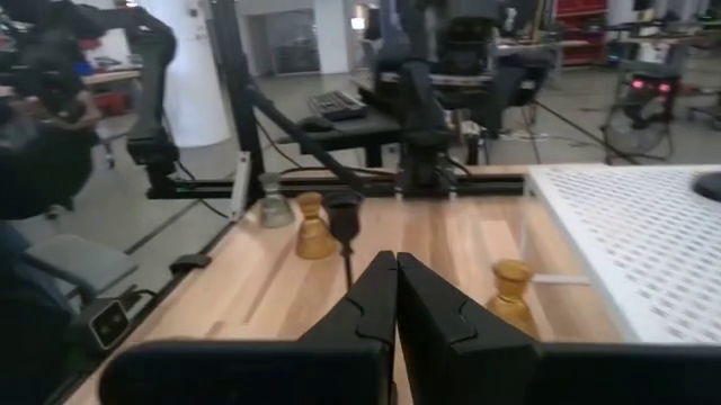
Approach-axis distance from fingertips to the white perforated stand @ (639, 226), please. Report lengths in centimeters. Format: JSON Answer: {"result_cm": 17.1}
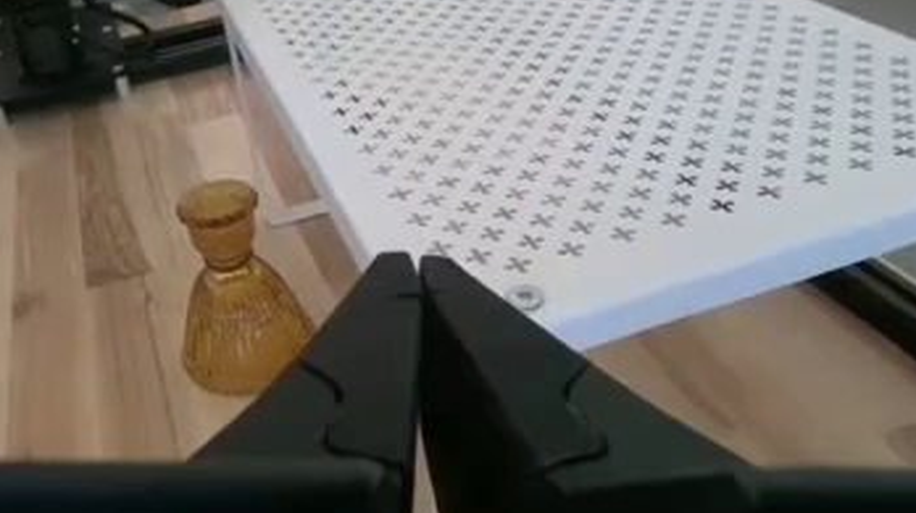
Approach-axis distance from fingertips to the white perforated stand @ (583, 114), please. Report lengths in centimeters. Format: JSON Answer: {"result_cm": 18.2}
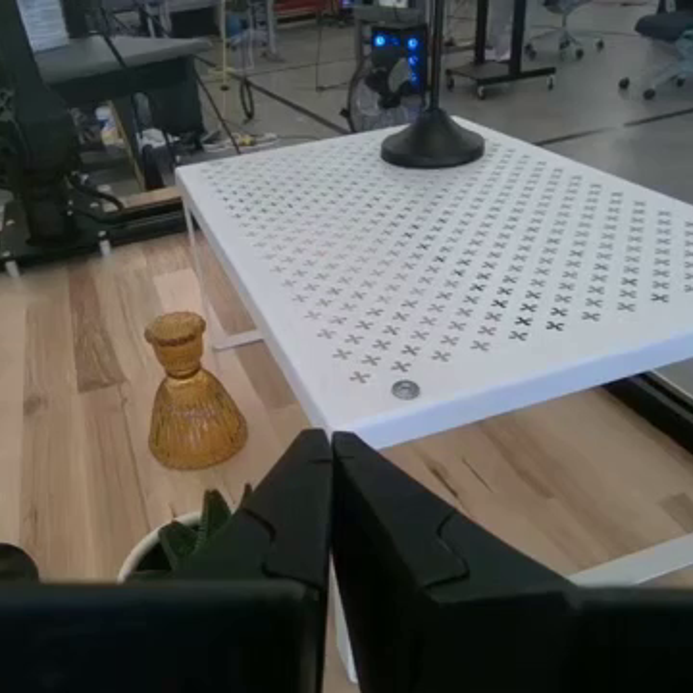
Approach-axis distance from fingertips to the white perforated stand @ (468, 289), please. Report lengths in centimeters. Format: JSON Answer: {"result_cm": 15.7}
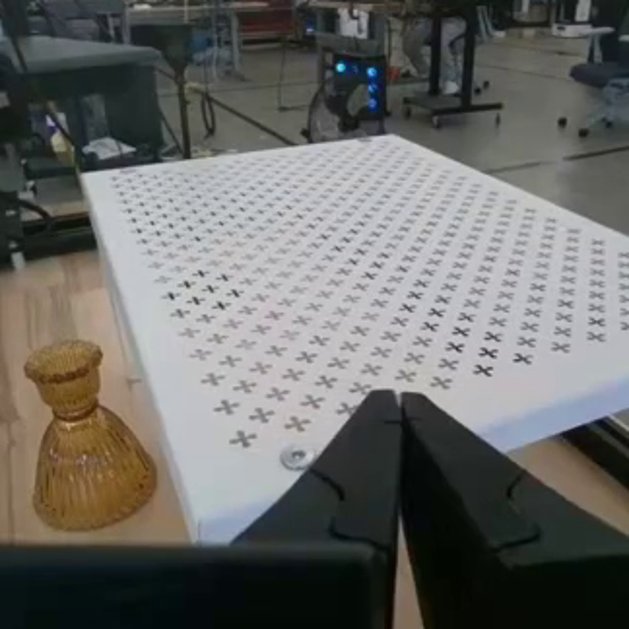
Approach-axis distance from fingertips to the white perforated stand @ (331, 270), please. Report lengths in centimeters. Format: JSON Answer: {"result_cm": 15.6}
